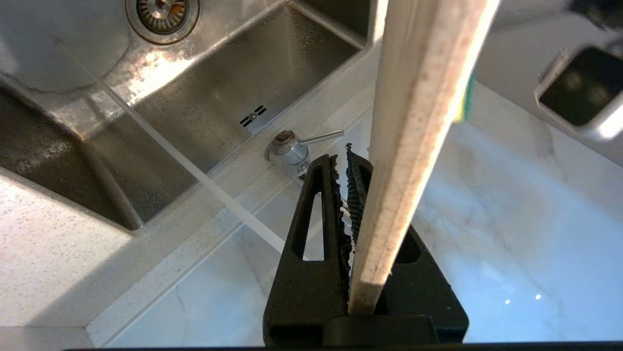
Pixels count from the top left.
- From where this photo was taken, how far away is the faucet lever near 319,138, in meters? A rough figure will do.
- 0.59 m.
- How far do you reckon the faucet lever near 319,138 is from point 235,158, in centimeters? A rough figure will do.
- 17 cm.
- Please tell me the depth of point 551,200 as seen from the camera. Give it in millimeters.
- 557 mm.
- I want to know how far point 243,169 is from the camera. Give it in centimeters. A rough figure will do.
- 52 cm.
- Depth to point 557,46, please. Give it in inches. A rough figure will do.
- 21 in.
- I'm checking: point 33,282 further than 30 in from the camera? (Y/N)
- N.
